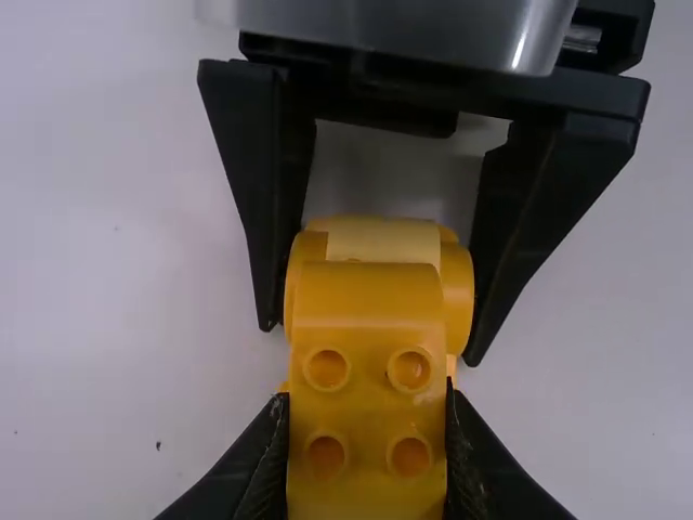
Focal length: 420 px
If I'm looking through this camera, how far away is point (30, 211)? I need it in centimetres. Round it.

16

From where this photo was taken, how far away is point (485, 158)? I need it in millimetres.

159

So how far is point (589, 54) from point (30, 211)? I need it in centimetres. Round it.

19

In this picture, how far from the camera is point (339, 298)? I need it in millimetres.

90

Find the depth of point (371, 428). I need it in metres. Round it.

0.08

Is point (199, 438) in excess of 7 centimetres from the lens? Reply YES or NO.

YES

